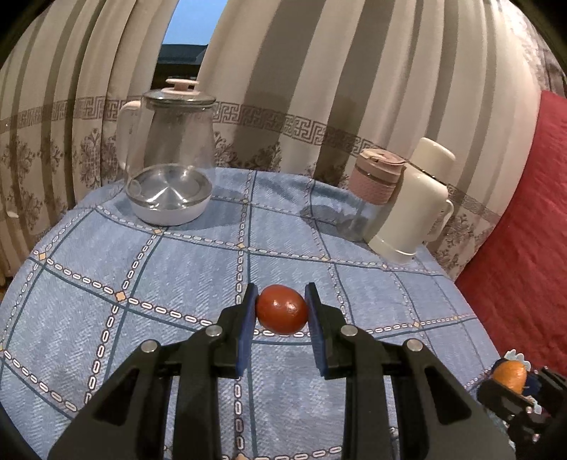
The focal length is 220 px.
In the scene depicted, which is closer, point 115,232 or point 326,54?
point 115,232

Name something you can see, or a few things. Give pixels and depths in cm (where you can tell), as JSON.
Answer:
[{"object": "cream thermos jug", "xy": [415, 201], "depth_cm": 33.6}, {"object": "glass kettle", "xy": [170, 156]}, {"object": "blue checked tablecloth", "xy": [177, 269], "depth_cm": 23.4}, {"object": "small dark-red oval fruit", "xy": [282, 309], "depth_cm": 10.7}, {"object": "pink-lidded glass cup", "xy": [376, 184]}, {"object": "mandarin", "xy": [510, 376]}]

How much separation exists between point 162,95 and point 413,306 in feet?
1.551

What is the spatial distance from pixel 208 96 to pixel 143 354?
1.016 feet

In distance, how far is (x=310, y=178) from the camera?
1.551ft

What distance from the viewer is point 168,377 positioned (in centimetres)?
6.3

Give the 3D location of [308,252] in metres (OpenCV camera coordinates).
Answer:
(0.044, 0.029, 0.337)

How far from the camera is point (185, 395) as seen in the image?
4.7 centimetres

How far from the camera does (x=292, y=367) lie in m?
0.181

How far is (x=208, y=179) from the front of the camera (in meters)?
0.365

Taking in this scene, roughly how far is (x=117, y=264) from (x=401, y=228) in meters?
0.452

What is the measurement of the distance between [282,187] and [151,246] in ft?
0.947

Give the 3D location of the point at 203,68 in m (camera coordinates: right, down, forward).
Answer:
(-0.150, -0.324, 0.316)

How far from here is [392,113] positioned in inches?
16.95

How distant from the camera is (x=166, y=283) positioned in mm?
213

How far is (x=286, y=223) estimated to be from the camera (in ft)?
1.278

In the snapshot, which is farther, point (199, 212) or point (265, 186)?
point (265, 186)

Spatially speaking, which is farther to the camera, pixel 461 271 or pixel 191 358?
pixel 461 271
